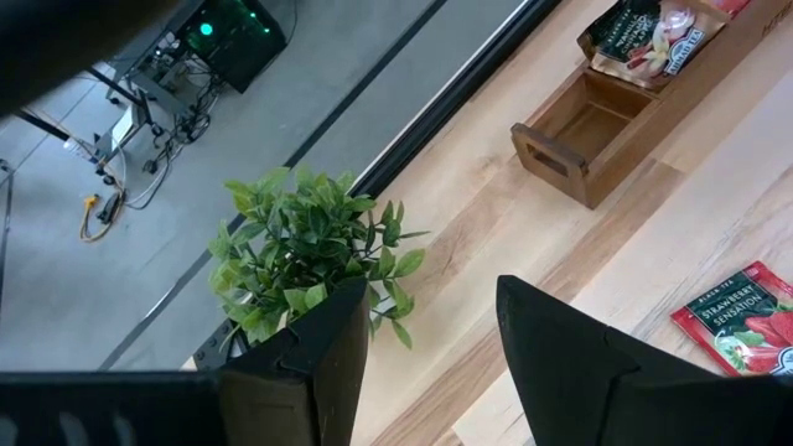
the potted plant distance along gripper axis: 7.1 inches
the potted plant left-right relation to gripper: left
